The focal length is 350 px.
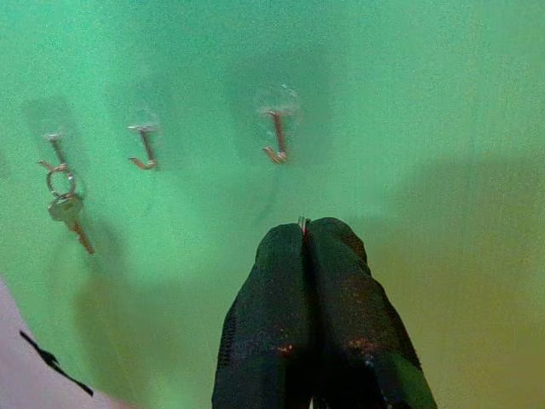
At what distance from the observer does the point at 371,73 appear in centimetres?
14.0

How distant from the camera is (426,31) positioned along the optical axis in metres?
0.127

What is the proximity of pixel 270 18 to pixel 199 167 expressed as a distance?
0.285ft

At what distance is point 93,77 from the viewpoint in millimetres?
200

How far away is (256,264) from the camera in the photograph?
0.081 metres

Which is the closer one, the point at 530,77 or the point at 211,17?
the point at 530,77

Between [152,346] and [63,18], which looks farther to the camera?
[152,346]

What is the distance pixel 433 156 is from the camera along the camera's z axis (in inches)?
5.65

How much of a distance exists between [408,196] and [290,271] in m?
0.101

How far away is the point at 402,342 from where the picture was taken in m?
0.063

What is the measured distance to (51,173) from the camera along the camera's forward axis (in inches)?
9.62

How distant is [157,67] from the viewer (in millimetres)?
179

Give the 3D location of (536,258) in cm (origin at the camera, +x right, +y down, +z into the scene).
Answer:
(10.9, 2.4, 14.0)

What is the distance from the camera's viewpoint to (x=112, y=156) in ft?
0.725

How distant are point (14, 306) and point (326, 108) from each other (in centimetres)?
42.9

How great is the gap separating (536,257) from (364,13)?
120mm

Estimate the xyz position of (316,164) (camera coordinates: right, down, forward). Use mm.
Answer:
(21, -17, 165)

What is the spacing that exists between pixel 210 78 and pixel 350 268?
13.0 centimetres

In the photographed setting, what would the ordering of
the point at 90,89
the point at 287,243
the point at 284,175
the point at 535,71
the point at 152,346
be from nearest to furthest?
the point at 287,243 < the point at 535,71 < the point at 284,175 < the point at 90,89 < the point at 152,346

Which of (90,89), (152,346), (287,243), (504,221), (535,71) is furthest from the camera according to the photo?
(152,346)

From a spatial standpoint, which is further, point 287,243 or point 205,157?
point 205,157

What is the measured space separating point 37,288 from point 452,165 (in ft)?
1.273

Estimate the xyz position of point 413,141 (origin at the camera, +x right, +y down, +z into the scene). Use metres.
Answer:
(0.060, -0.025, 0.145)
